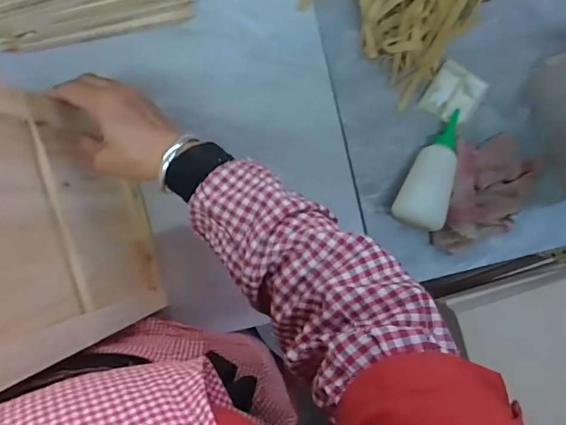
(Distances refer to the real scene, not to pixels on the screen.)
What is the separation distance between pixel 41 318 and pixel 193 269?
0.883 ft

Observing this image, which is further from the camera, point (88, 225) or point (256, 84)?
point (256, 84)

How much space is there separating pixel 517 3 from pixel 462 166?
25.3 cm

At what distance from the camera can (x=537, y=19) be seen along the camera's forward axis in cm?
58.3

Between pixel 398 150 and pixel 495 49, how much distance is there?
0.19m

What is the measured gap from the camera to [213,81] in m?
0.58

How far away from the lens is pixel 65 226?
397mm

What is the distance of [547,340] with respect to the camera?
56.1 centimetres

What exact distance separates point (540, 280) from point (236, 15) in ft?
1.73

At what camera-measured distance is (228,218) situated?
14.31 inches

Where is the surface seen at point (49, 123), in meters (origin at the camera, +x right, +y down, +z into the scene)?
(-0.212, -0.081, 0.418)

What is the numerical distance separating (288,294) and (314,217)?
0.06m

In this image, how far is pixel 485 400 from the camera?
22.8 centimetres

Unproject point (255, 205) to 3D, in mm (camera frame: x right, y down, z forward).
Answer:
(-21, -6, 354)

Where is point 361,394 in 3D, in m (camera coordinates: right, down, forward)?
(0.042, 0.098, 0.239)

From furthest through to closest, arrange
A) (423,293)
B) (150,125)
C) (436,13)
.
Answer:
(436,13) → (150,125) → (423,293)

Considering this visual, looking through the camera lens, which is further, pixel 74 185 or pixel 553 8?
pixel 553 8

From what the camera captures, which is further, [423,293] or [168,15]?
[168,15]

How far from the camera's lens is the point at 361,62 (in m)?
0.58

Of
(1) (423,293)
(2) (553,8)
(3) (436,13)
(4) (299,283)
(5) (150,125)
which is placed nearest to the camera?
(1) (423,293)

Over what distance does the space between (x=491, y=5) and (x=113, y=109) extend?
20.45 inches

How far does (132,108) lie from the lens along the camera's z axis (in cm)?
40.7

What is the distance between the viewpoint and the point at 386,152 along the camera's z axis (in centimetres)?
58.9
